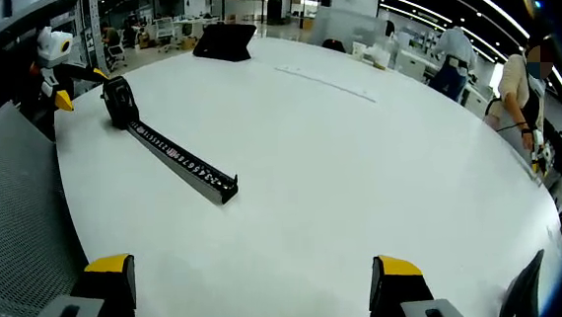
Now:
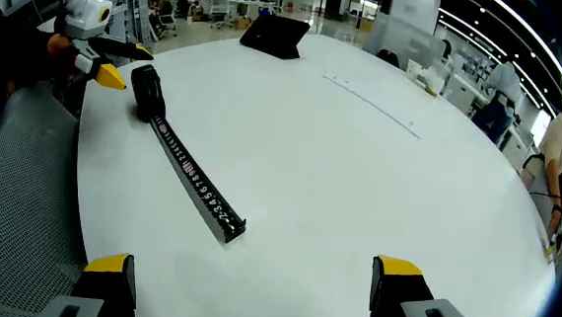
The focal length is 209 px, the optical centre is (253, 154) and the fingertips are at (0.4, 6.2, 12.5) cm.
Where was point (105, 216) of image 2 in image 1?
[96, 211]
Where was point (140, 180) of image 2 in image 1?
[127, 174]
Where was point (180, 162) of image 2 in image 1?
[164, 150]
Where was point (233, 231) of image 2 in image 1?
[227, 190]
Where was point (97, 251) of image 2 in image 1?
[93, 245]
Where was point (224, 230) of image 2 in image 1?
[219, 191]
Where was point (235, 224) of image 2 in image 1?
[227, 184]
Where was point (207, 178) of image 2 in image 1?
[193, 155]
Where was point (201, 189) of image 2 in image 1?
[189, 165]
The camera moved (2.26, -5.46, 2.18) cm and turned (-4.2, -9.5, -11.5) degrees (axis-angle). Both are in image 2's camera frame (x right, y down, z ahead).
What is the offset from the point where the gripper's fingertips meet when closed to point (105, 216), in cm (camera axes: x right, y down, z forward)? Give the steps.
Same point in image 1: (96, 211)
Lens distortion: too large to triangulate
Estimated depth ≈ 19.6 cm
Right of the camera ≈ -17.7 cm
Down from the camera ≈ 7.4 cm
Offset = (right, down, depth) − fingertips = (-17.7, 7.4, 19.6) − (0.4, 6.2, 12.5) = (-18.1, 1.2, 7.1) cm
Would closing now pinch that exact spot? no
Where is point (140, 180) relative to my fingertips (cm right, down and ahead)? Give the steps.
Same point in image 1: (127, 174)
Lens distortion: too large to triangulate
Estimated depth ≈ 23.9 cm
Right of the camera ≈ -14.5 cm
Down from the camera ≈ 3.3 cm
Offset = (right, down, depth) − fingertips = (-14.5, 3.3, 23.9) − (0.4, 6.2, 12.5) = (-14.9, -2.9, 11.4) cm
Would closing now pinch that exact spot? no
